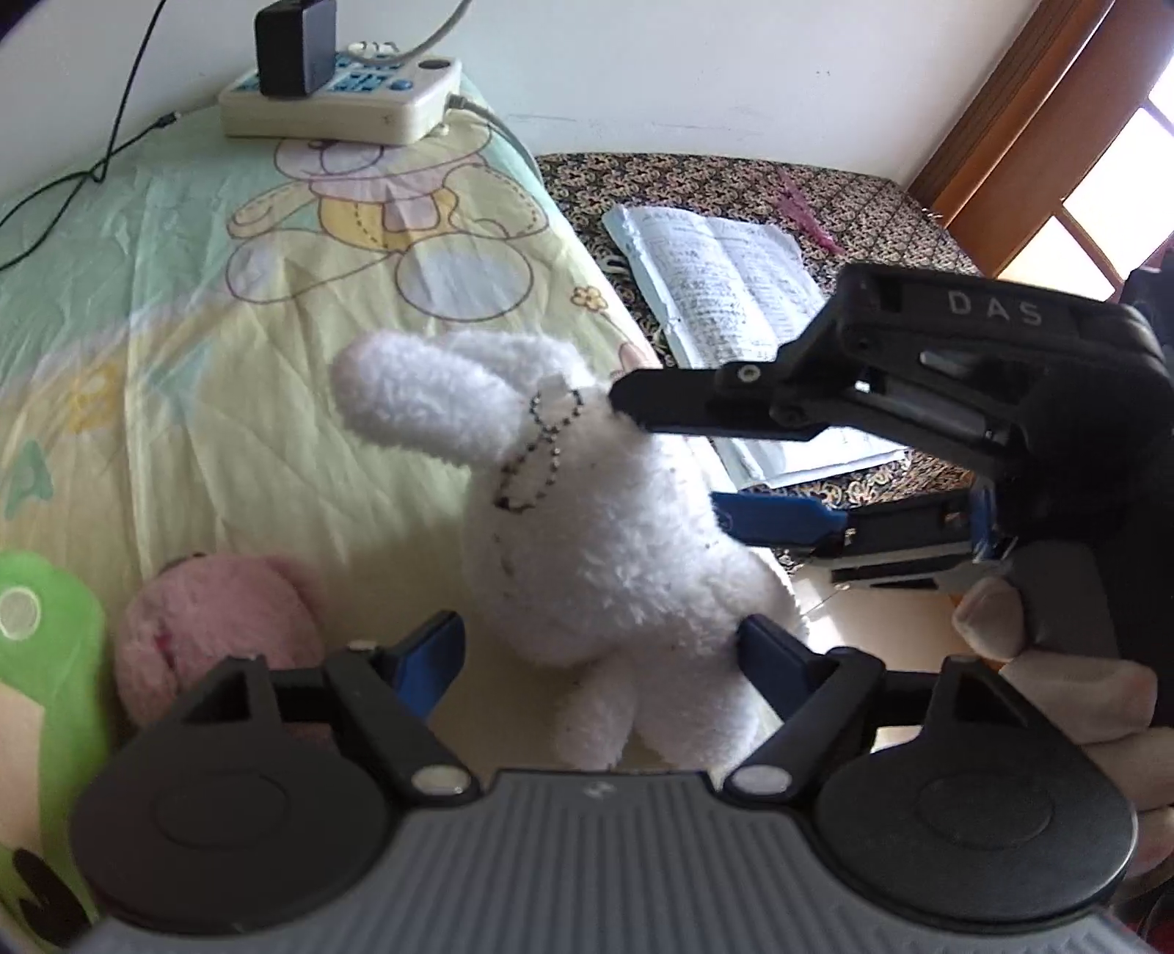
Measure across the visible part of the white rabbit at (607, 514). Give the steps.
Physical size ≈ 6.7 cm
Edge pixels: (474, 599), (694, 460)
Size in pixels = √((694 - 474)² + (599 - 460)²) = 260 px
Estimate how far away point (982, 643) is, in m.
0.102
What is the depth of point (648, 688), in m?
0.138
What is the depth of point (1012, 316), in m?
0.074
